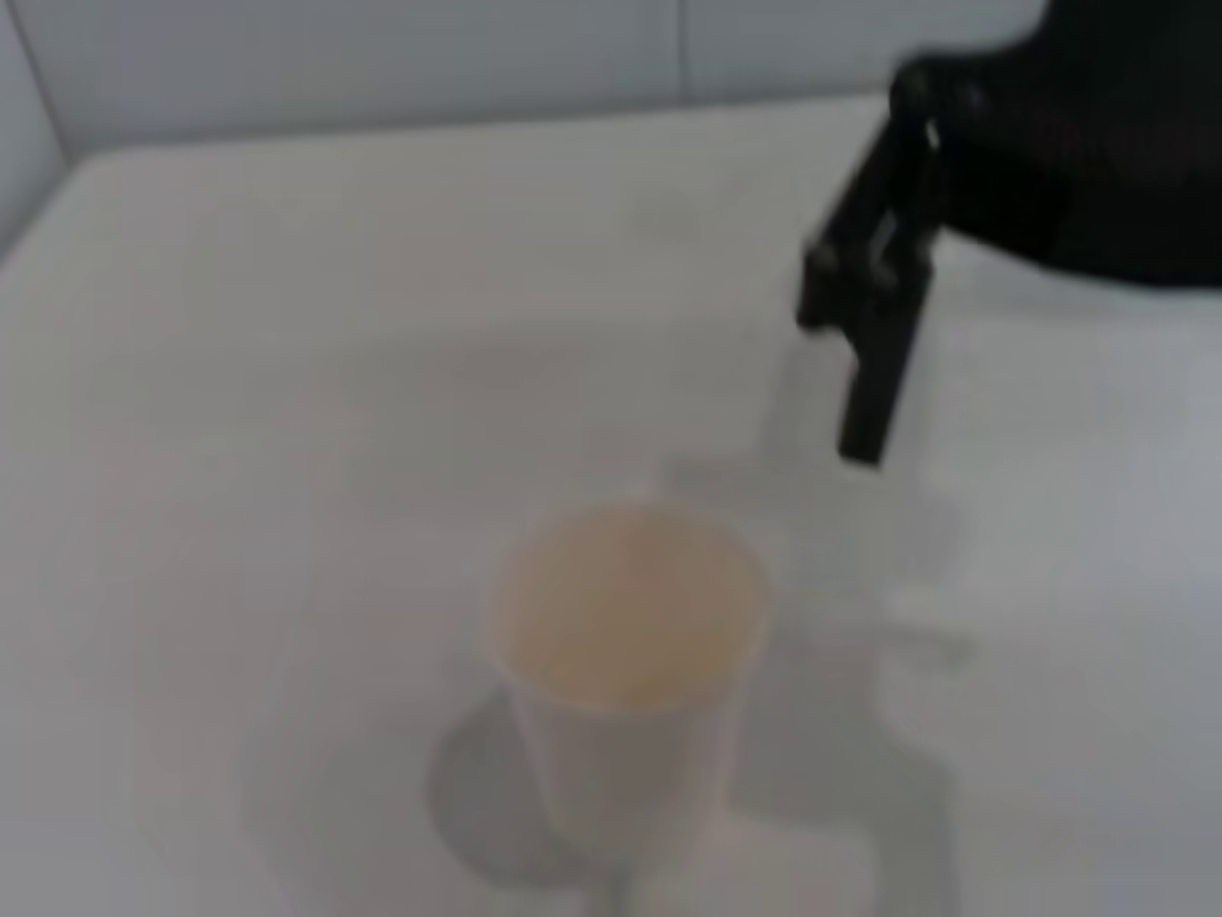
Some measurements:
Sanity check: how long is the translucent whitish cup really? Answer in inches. 3.8 in.
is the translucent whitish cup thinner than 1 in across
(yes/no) No.
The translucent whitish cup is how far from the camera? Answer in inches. 12.9 in.
